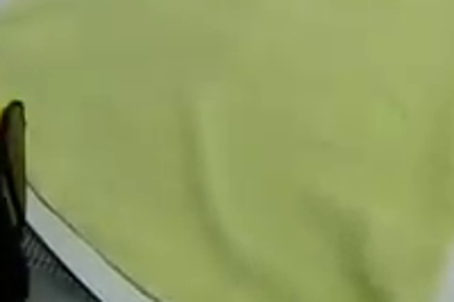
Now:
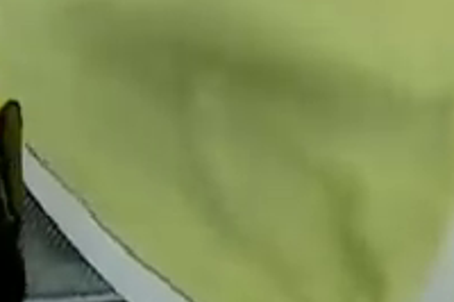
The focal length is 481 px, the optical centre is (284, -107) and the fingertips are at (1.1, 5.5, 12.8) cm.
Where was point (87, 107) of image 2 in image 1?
[87, 145]
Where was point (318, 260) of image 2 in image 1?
[324, 283]
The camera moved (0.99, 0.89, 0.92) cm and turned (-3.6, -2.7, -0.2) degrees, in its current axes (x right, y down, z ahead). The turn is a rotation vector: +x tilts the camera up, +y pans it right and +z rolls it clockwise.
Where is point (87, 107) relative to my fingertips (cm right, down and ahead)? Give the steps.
In image 1: (87, 145)
Lens distortion: too large to triangulate
Depth by eye ~ 22.8 cm
Right of the camera ~ -10.7 cm
Down from the camera ~ 11.7 cm
From the fingertips = (right, down, depth) - fingertips = (-10.7, 11.7, 22.8) - (1.1, 5.5, 12.8) = (-11.8, 6.2, 10.0) cm
Between the fingers? no
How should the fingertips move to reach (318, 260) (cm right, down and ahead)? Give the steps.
In image 1: (324, 283)
Lens distortion: too large to triangulate
Depth by eye ~ 14.4 cm
Right of the camera ~ 1.3 cm
Down from the camera ~ 14.0 cm
From the fingertips = (right, down, depth) - fingertips = (1.3, 14.0, 14.4) - (1.1, 5.5, 12.8) = (0.2, 8.5, 1.6) cm
Between the fingers? no
